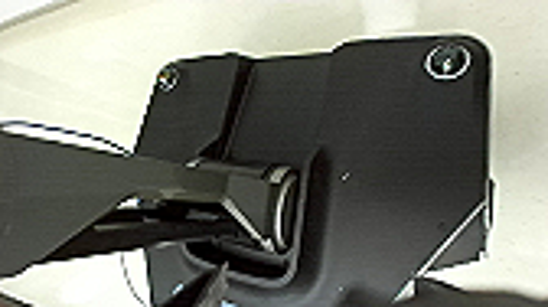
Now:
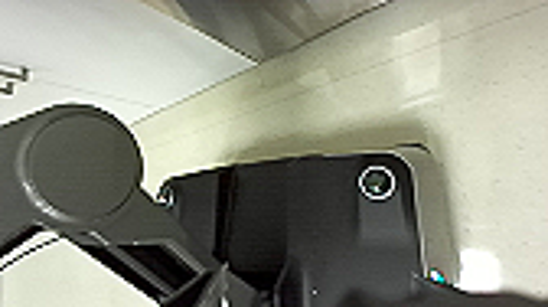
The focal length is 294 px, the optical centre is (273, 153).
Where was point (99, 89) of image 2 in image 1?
out of view
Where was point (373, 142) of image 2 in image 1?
hidden
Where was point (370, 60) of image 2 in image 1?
out of view
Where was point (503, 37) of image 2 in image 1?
out of view
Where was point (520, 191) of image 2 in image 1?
out of view
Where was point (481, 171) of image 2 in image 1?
[517, 108]
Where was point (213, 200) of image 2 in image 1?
[229, 85]
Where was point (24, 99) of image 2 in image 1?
out of view
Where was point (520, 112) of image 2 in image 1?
out of view
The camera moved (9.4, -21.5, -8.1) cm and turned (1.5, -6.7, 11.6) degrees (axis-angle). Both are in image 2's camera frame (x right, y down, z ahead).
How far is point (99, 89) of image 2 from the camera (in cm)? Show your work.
Match in image 1: out of view, so can't triangulate
Depth by eye ≈ 88.7 cm
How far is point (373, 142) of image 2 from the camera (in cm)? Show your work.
Match in image 1: hidden, so can't triangulate
Depth by eye ≈ 72.8 cm
